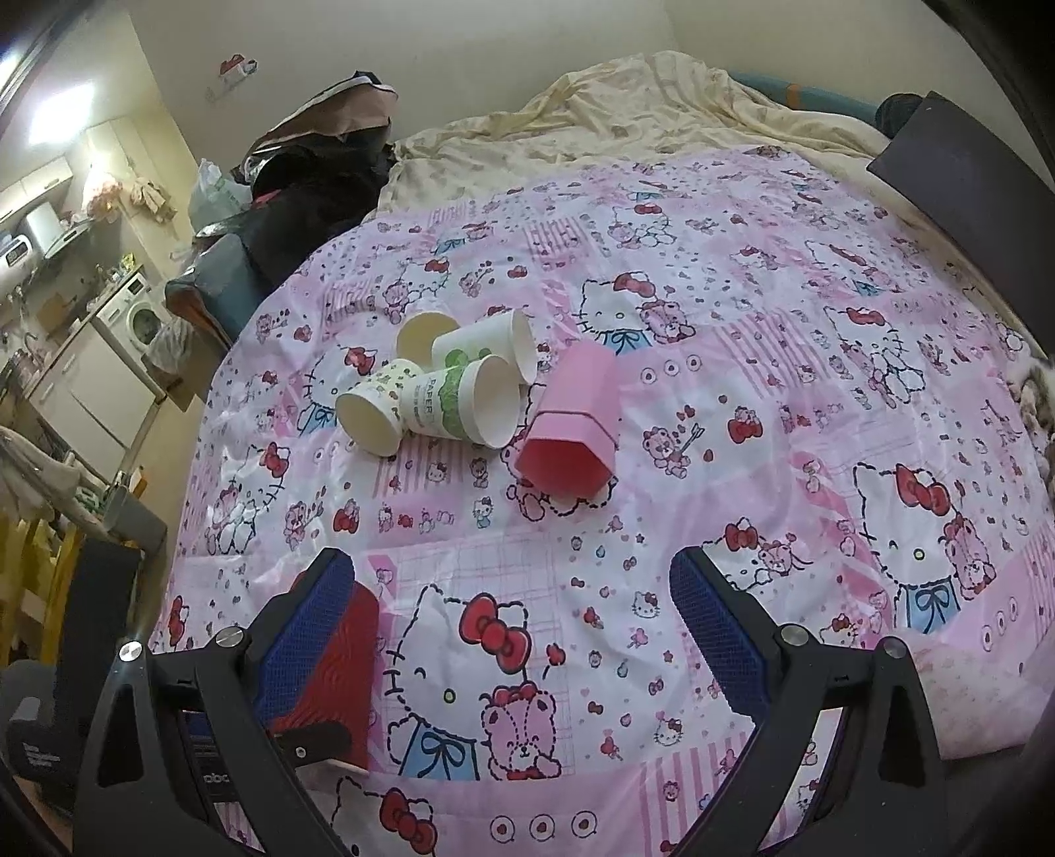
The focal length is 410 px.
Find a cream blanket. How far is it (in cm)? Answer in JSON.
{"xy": [627, 106], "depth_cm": 94.9}
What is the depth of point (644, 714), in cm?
17.5
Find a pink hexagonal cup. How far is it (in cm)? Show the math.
Pixel: (573, 422)
Endpoints: (538, 404), (617, 437)
Apparent size = √((617 - 538)² + (437 - 404)²) = 86 px
Real size ≈ 5.7 cm
Depth = focal length × real size / apparent size = 410 × 5.7 / 86 = 27.2 cm
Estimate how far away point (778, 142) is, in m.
0.60
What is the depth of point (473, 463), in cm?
32.9
